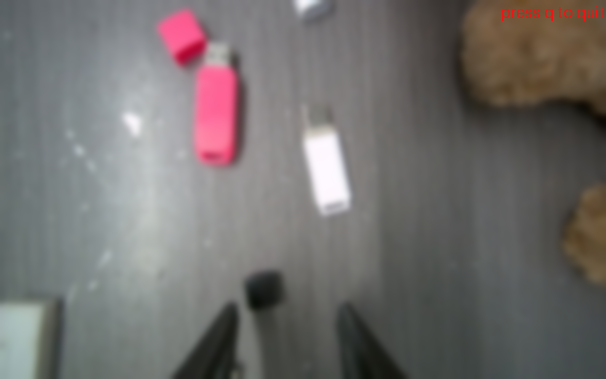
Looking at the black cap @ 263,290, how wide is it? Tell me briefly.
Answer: It's about 0.8 inches across.
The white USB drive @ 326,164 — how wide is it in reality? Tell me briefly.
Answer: Approximately 0.8 inches.
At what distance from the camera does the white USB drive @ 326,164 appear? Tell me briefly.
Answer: I'd estimate 4.3 inches.
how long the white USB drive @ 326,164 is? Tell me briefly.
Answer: Roughly 2.2 inches at its longest.
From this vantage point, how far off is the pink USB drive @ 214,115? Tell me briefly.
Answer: 4.1 inches, roughly.
